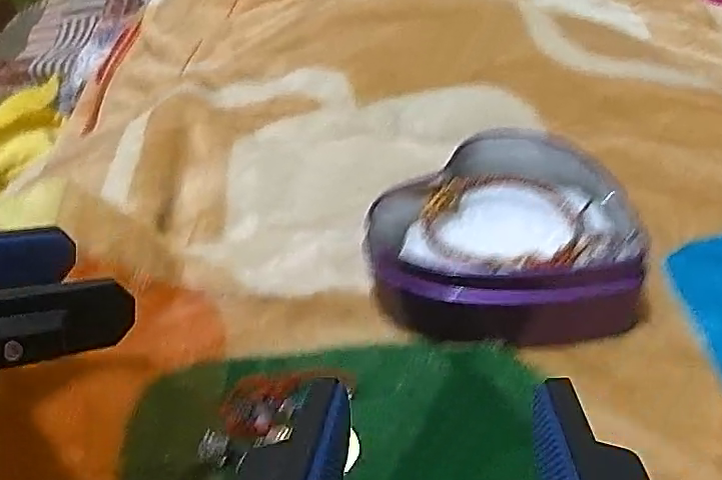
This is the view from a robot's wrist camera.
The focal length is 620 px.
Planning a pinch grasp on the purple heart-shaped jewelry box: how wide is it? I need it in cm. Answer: It measures about 9.8 centimetres.
